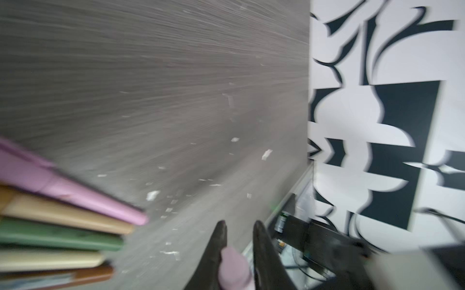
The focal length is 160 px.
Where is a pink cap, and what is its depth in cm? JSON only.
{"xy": [230, 280], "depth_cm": 6.1}
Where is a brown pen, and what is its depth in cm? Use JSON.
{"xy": [46, 209], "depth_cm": 11.0}
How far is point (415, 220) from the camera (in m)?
0.492
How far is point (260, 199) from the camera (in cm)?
34.7
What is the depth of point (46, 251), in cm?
11.3
